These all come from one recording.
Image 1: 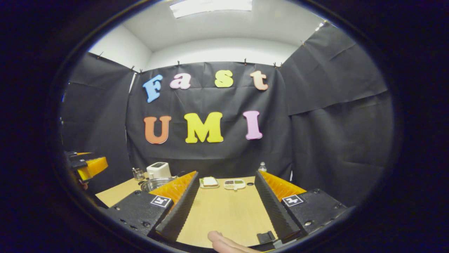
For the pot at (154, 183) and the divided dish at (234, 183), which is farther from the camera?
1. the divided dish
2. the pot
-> 1.
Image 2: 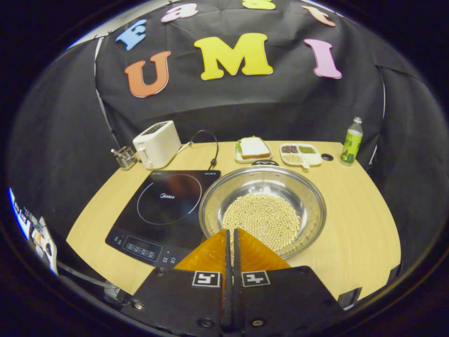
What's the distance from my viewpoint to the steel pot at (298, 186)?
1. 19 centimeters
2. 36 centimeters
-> 2.
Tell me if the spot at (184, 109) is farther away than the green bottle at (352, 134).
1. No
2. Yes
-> 2.
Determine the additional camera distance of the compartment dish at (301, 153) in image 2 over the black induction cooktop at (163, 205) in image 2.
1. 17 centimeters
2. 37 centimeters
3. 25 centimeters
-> 1.
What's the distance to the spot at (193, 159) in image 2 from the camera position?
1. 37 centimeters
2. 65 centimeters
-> 2.
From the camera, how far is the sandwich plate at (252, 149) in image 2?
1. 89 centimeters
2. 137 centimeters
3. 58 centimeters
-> 3.
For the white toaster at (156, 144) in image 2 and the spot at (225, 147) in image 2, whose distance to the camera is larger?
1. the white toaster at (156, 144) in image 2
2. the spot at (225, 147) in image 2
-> 2.
